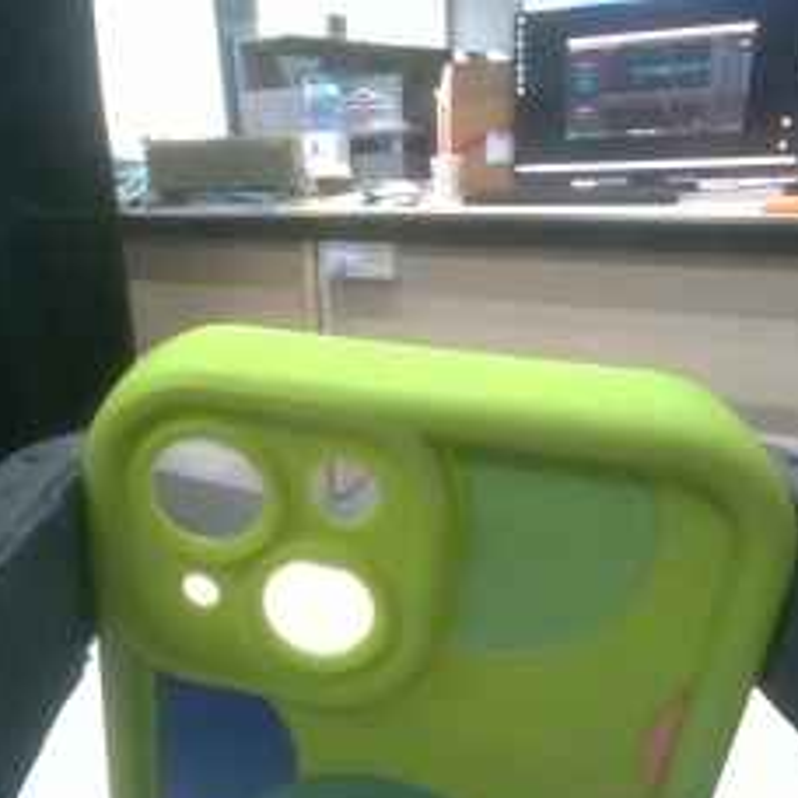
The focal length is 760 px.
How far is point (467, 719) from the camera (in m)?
0.09
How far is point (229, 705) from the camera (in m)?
0.09
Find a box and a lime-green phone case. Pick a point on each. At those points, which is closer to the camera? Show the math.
Box: at (474, 96), depth: about 178.2 cm
Lime-green phone case: at (442, 558), depth: about 8.3 cm
Compare the depths: 8.3 < 178.2
Closer to the camera: lime-green phone case
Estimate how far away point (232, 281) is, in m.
1.89
